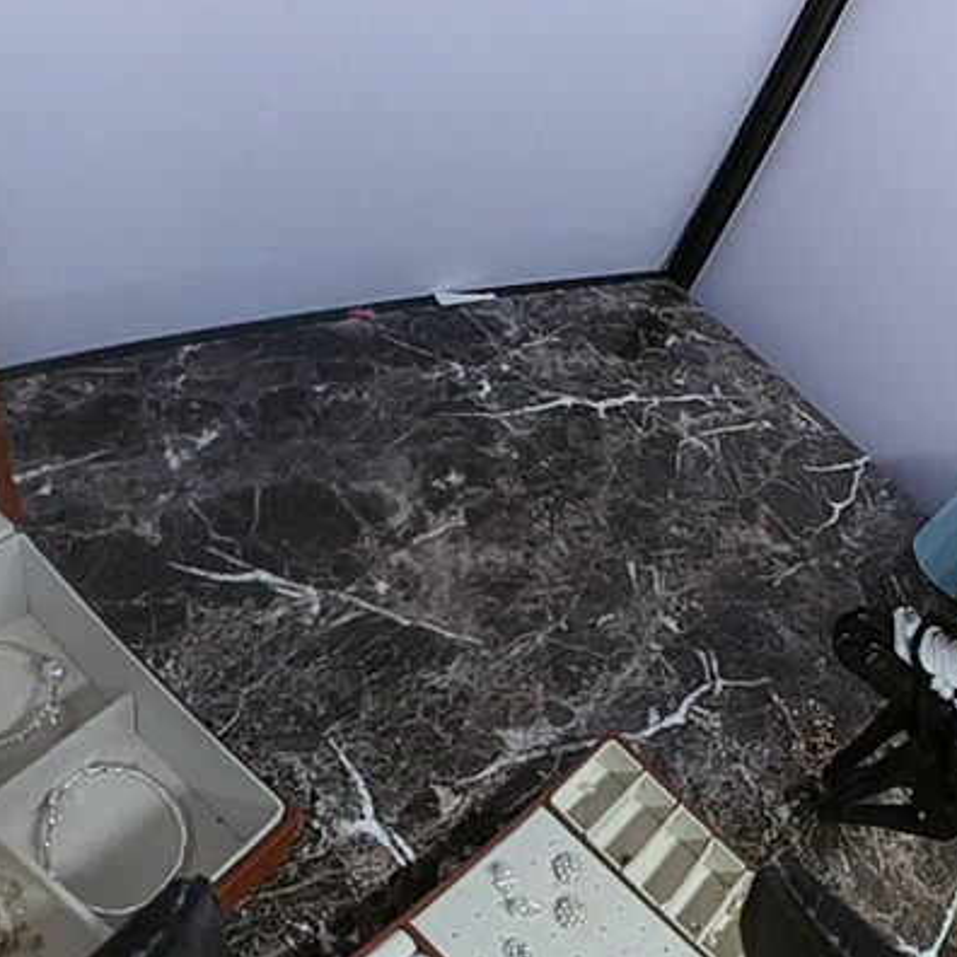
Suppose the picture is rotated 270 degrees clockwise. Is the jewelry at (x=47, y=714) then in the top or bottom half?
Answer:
bottom
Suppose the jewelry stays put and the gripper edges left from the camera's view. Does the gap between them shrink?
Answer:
yes
